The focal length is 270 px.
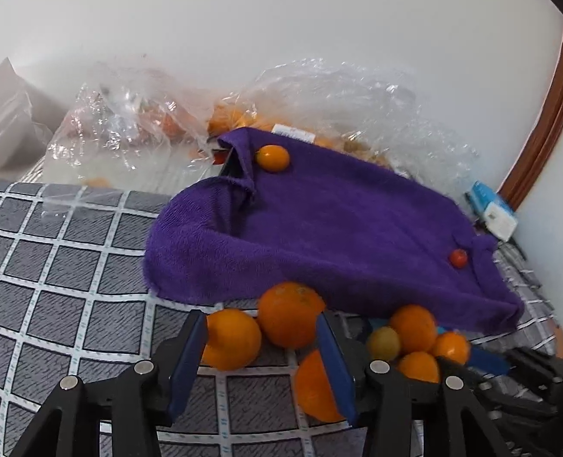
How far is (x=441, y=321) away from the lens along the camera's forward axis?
0.19 meters

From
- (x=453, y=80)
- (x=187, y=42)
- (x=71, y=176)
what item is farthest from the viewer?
(x=453, y=80)

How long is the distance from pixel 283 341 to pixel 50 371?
0.444 ft

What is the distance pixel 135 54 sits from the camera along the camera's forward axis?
310 mm

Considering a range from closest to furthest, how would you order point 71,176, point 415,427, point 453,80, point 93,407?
point 93,407
point 415,427
point 71,176
point 453,80

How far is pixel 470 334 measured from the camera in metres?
0.20

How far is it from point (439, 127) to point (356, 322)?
1.309 ft

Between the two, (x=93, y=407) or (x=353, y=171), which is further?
(x=353, y=171)

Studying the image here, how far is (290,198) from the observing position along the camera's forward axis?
263 millimetres

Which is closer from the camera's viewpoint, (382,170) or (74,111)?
(74,111)

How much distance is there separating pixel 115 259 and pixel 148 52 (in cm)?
35.5

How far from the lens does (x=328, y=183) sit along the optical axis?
31.6 centimetres

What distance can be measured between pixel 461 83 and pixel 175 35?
519 mm

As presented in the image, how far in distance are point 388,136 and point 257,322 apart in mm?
371

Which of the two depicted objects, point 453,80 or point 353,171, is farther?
point 453,80

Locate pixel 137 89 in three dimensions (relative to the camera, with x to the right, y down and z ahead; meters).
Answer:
(-0.158, -0.162, 0.239)

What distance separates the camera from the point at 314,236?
229 millimetres

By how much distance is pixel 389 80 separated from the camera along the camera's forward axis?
0.39 m

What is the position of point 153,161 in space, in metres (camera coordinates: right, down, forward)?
(-0.119, -0.066, 0.226)

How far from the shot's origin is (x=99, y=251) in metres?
0.15

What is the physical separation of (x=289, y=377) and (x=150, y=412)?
95 mm

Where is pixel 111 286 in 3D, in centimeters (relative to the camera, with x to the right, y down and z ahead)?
(-10.7, 3.5, 14.0)

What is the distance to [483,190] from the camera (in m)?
0.47
